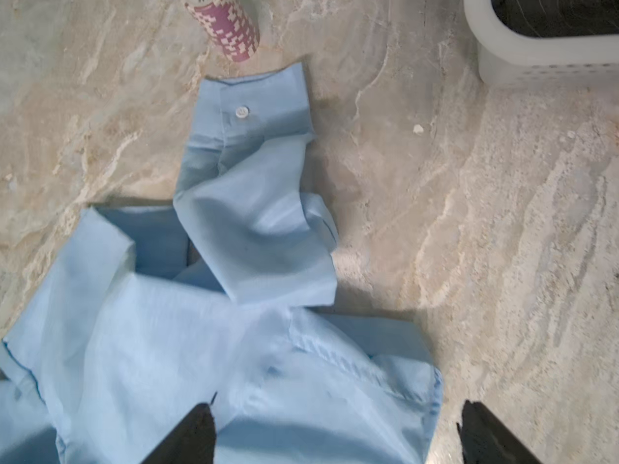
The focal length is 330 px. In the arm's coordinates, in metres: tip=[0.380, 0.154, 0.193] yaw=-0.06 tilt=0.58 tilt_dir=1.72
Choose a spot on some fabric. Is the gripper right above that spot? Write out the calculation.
Fabric: at (141, 335)
Going straight down, the gripper lands at: (360, 323)
Error right in the image ≈ -0.140 m
Error up in the image ≈ -0.001 m
Image right, in the arm's axes = (cos(yaw), sin(yaw)) = (cos(-0.06), sin(-0.06)) = (0.998, -0.060)
Image up, in the arm's axes = (-sin(yaw), cos(yaw)) = (0.060, 0.998)
Move = error right × image right + error up × image up = -0.140 × (0.998, -0.060) + (-0.001) × (0.060, 0.998) = (-0.140, 0.007) m
Goal = tip + move = (0.380, 0.154) + (-0.140, 0.007) = (0.240, 0.161) m
Length of the move = √((-0.140)² + 0.007²) = 0.140 m
Lined up (within 0.02 m)? 0.140 ≥ 0.02, so no
